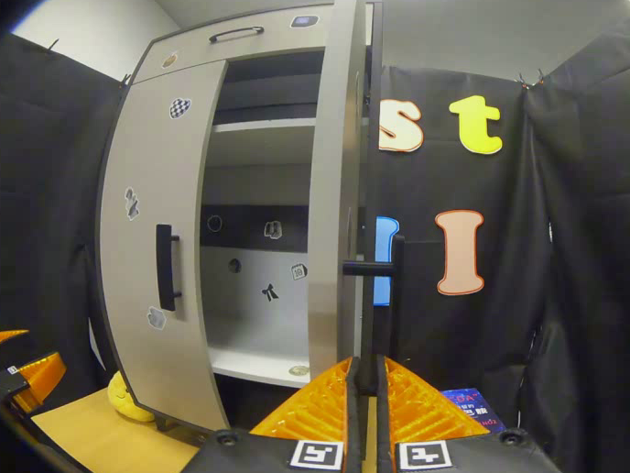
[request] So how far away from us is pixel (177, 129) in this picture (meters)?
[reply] 0.448
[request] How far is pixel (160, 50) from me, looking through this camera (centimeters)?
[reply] 47.2
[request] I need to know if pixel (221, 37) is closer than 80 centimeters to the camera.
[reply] Yes.
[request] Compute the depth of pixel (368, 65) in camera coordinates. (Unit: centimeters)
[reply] 37.7
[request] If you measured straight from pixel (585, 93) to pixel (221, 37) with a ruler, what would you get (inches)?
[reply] 37.1
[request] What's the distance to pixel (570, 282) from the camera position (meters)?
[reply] 0.636
